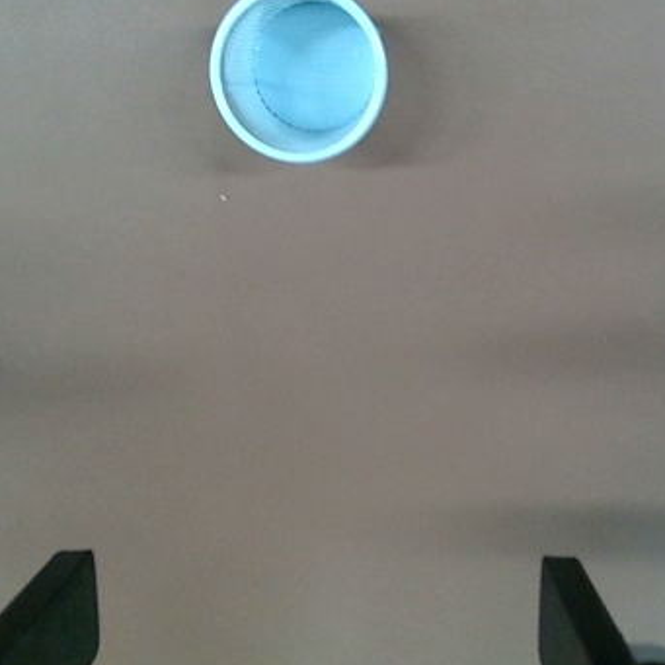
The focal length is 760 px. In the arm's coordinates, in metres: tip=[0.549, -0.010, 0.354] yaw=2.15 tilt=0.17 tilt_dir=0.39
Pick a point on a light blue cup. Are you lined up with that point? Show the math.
Light blue cup: at (299, 71)
Going straight down, the gripper lands at: (371, 237)
Offset right in the picture: about -0.044 m
Offset up in the picture: about 0.108 m
Picture right, in the arm's axes = (cos(yaw), sin(yaw)) = (cos(2.15), sin(2.15)) = (-0.547, 0.837)
Picture up, in the arm's axes = (-sin(yaw), cos(yaw)) = (-0.837, -0.547)
Move = offset right * picture right + offset up * picture up = -0.044 * (-0.547, 0.837) + 0.108 * (-0.837, -0.547) = (-0.066, -0.096) m
Goal = tip + move = (0.549, -0.010) + (-0.066, -0.096) = (0.483, -0.106) m
Distance to move = sqrt((-0.066)^2 + (-0.096)^2) = 0.116 m
Lined up (within 0.02 m)? 0.116 >= 0.02, so no
